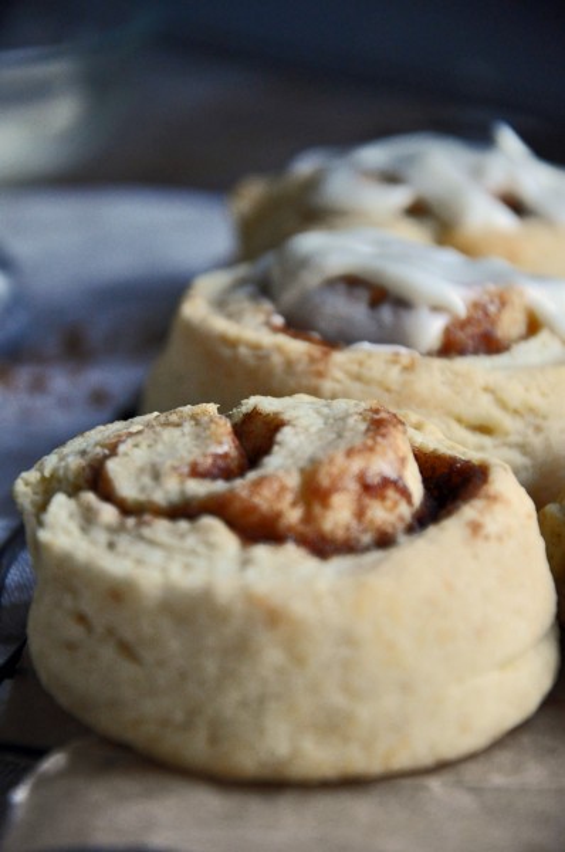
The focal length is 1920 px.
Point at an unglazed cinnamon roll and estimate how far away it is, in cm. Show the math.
Location: (288, 591)
Edge pixels: (33, 557), (552, 621)
Size in the image = √((552 − 33)² + (621 − 557)²) = 523 px
Physical size ≈ 7.3 cm
Distance from the camera = focal length × physical size ÷ size in the image = 1920 × 7.3 ÷ 523 = 26.8 cm
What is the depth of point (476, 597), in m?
0.269
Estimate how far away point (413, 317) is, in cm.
34.3
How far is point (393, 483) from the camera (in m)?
0.276
